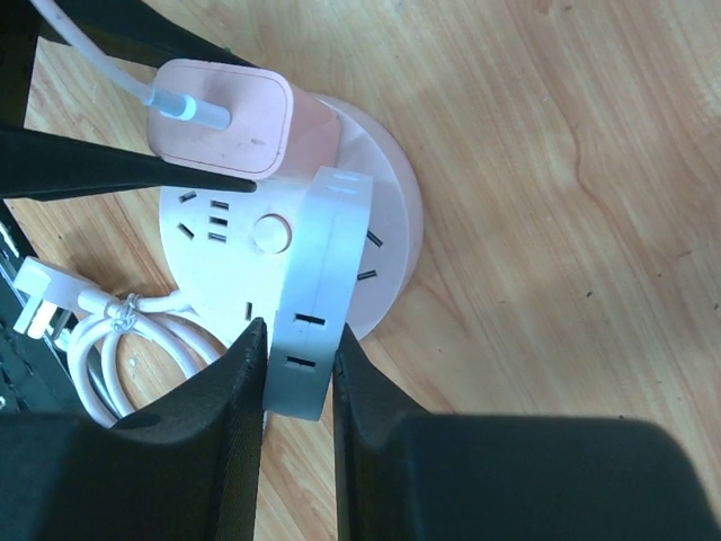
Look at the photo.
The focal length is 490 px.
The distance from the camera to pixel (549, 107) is 16.9 cm.
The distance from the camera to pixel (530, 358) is 19.7 cm.
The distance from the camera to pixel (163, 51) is 12.0 cm.
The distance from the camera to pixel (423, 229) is 19.1 cm.
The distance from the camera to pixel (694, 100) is 15.9 cm.
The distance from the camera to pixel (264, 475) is 25.2 cm.
